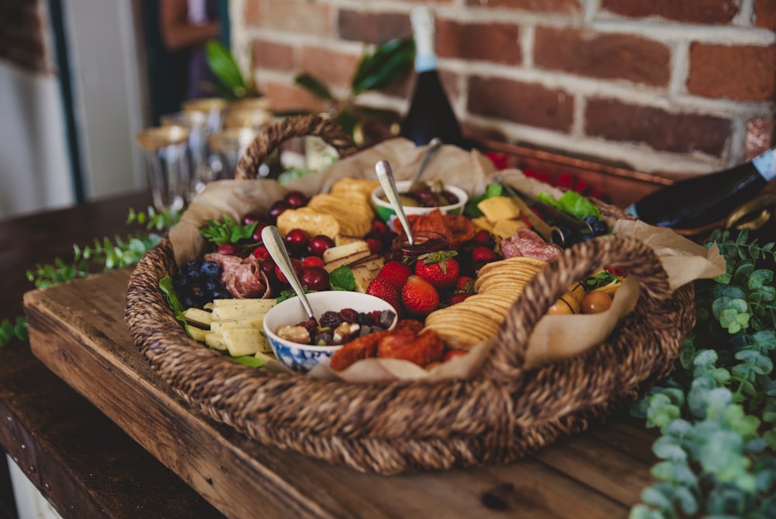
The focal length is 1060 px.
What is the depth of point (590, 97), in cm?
127.9
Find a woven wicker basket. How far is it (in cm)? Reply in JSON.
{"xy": [428, 409], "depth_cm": 77.7}
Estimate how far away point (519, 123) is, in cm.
137.9
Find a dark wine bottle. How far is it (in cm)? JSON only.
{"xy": [428, 91], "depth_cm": 138.7}
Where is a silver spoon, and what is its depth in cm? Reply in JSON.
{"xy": [285, 265], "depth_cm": 93.4}
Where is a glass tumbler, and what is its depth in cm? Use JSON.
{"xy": [167, 165], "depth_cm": 144.8}
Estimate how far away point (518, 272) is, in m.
0.932
